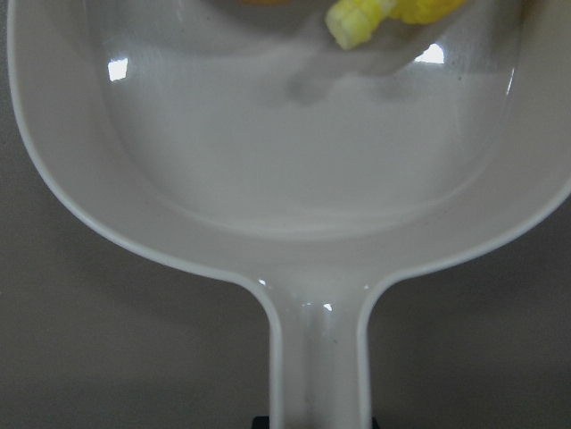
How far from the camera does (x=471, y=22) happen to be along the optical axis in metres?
0.193

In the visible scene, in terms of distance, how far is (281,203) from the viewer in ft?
0.609

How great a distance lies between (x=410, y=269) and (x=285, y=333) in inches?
1.83

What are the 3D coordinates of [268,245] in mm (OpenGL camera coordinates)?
(-7, -12, -178)

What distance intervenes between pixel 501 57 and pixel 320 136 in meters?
0.095

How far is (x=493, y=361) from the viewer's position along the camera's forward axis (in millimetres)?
205

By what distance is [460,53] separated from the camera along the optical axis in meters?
0.192

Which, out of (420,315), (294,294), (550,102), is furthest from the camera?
(420,315)

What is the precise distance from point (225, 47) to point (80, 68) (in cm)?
6.2

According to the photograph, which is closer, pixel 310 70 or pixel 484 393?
pixel 310 70

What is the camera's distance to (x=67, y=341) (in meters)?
0.203

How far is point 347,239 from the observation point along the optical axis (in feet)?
0.593

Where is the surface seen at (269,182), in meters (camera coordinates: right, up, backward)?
(-0.007, 0.015, -0.186)

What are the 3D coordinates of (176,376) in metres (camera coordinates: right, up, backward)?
(-0.054, -0.079, -0.204)

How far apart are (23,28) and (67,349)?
14.5 cm

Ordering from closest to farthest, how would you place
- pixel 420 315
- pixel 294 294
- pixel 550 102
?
pixel 294 294 < pixel 550 102 < pixel 420 315

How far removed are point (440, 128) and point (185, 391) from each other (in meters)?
0.175

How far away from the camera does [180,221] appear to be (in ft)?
0.592

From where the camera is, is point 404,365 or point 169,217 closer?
point 169,217

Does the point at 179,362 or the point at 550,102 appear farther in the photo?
the point at 179,362

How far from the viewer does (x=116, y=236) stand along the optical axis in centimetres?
13.6

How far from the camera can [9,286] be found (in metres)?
0.202

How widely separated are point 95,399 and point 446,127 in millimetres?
213
